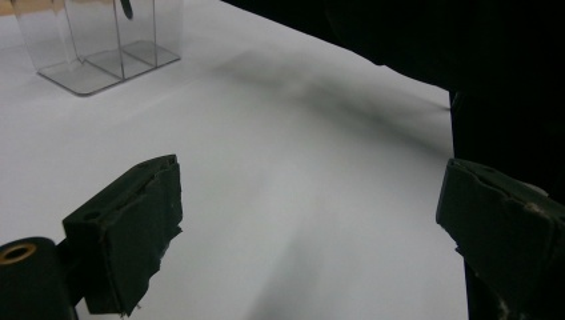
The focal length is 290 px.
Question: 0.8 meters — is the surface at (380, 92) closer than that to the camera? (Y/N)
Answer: Y

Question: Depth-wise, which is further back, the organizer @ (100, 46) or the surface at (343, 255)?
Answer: the organizer @ (100, 46)

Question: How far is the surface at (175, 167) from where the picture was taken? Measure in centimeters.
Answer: 9 centimeters

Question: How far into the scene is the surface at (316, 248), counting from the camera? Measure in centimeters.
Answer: 19 centimeters

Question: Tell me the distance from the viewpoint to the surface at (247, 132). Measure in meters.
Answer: 0.27 meters

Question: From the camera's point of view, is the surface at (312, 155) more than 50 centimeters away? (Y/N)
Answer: N

